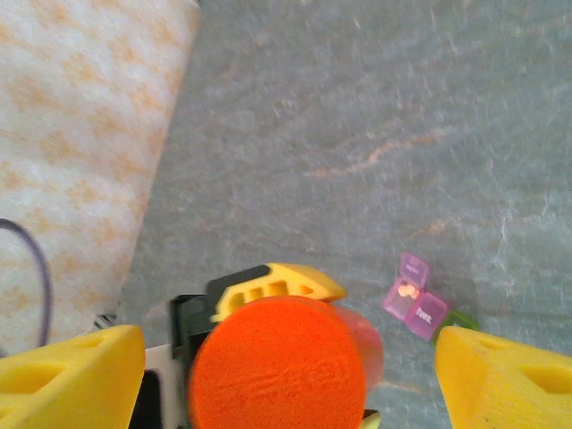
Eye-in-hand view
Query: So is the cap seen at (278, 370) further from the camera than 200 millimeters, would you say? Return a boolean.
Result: false
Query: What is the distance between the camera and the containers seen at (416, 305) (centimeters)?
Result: 34.8 centimeters or so.
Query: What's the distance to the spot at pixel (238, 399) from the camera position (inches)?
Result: I'd estimate 4.0 inches.
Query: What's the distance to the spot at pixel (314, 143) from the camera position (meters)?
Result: The spot at pixel (314, 143) sits about 0.478 meters away.
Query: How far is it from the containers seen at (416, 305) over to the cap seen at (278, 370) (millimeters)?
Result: 284 millimeters or so.
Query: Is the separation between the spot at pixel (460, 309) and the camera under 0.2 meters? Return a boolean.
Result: false
